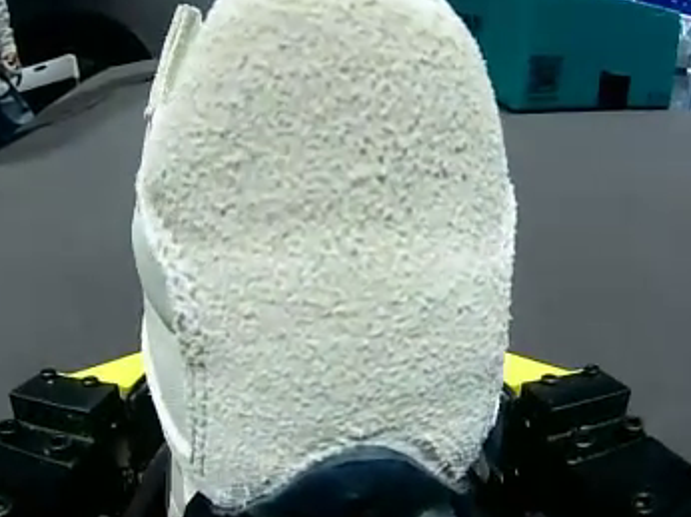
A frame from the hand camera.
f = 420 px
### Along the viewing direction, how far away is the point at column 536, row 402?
0.076 m

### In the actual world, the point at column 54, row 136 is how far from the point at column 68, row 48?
2.331 m

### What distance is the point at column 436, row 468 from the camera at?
0.068 m

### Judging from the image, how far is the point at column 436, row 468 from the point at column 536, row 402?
0.025 m

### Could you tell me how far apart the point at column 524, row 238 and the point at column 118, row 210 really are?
0.252 m

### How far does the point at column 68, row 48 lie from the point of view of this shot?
1.948 m

